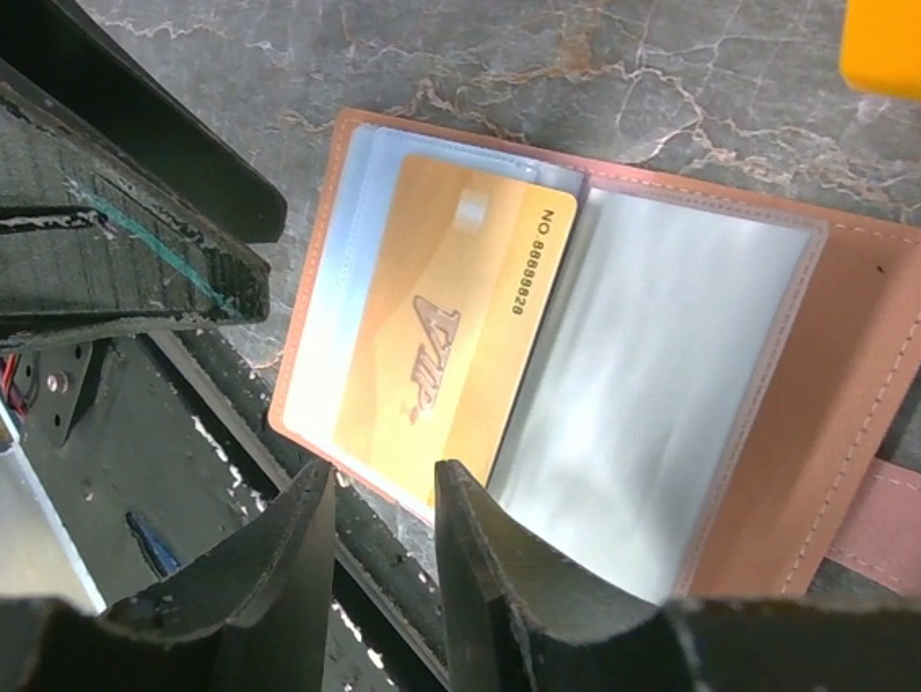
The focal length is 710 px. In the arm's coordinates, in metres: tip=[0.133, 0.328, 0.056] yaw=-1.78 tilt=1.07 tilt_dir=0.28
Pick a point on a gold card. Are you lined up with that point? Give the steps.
Gold card: at (477, 228)
Spot straight below the gripper: (502, 458)
Offset right in the image ≈ 0.002 m
Offset up in the image ≈ 0.058 m
Image right, in the arm's axes = (cos(yaw), sin(yaw)) = (cos(-1.78), sin(-1.78)) = (-0.208, -0.978)
Image up, in the arm's axes = (-sin(yaw), cos(yaw)) = (0.978, -0.208)
Move = offset right * image right + offset up * image up = 0.002 * (-0.208, -0.978) + 0.058 * (0.978, -0.208) = (0.056, -0.014) m
New position = tip + move = (0.133, 0.328) + (0.056, -0.014) = (0.189, 0.314) m
Length of the move = sqrt(0.056^2 + (-0.014)^2) = 0.058 m
Lined up (within 0.02 m)? 0.058 >= 0.02, so no
